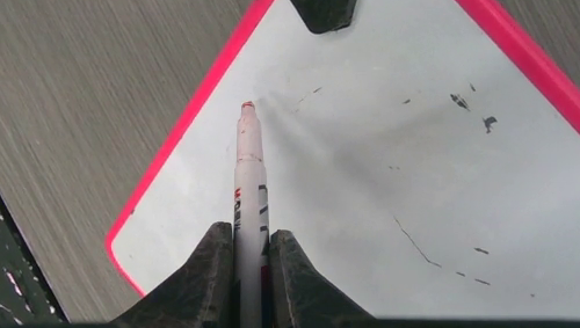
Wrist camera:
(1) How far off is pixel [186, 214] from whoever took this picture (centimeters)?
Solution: 26.8 centimeters
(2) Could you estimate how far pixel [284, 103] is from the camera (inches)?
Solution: 7.3 inches
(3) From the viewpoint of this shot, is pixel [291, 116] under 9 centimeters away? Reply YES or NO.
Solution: NO
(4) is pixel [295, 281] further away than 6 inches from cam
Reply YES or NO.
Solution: NO
